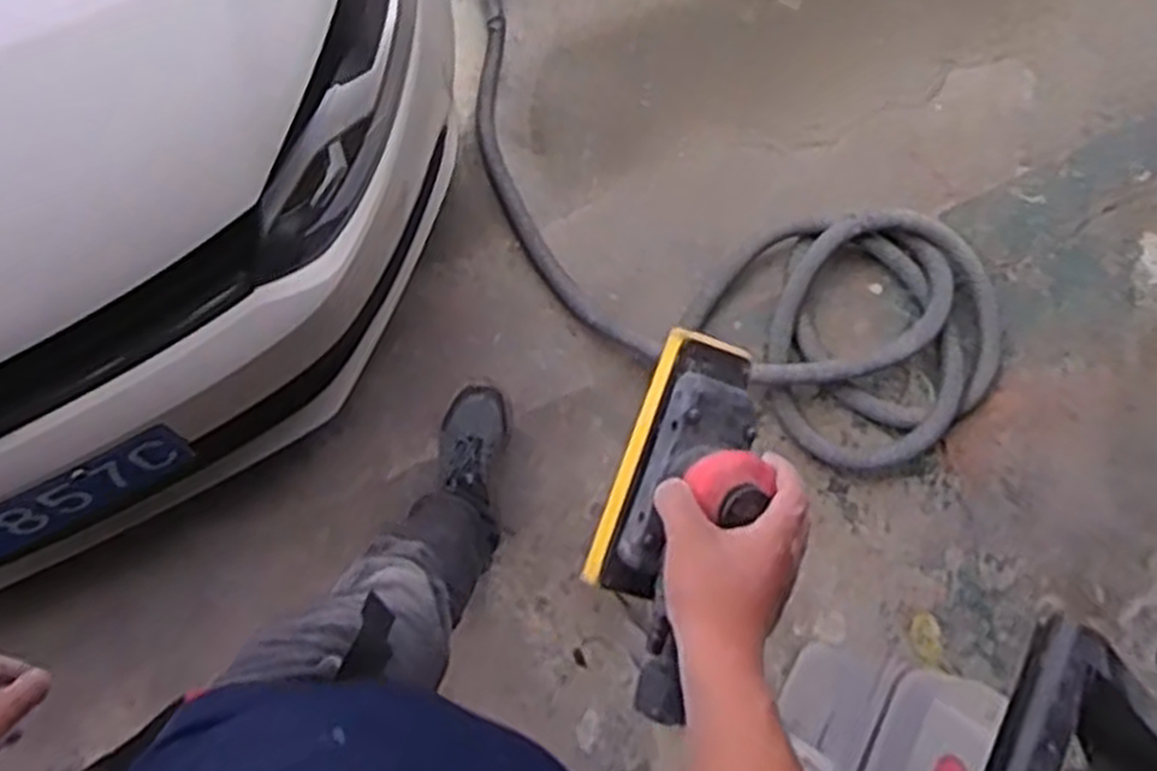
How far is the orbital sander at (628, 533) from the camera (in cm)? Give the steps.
Opposite edges: (748, 377), (635, 691)
Actual span ≈ 22.7 cm
Apparent span = sqrt((748 - 635)^2 + (691 - 377)^2) = 334 px
Focal length ≈ 930 px
Depth = focal length * actual span / apparent span = 930 * 22.7 / 334 = 63.2 cm
